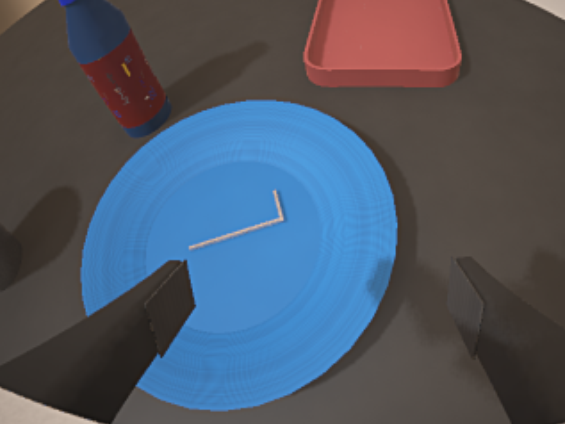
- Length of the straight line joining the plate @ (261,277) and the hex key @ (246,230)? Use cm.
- 3.5 cm.
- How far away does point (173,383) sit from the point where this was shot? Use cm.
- 20.1 cm.
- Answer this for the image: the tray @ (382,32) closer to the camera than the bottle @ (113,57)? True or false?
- False.
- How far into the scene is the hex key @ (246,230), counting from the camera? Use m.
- 0.255 m.
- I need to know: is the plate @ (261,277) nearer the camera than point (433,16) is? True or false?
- True.
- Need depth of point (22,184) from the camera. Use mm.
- 365 mm.
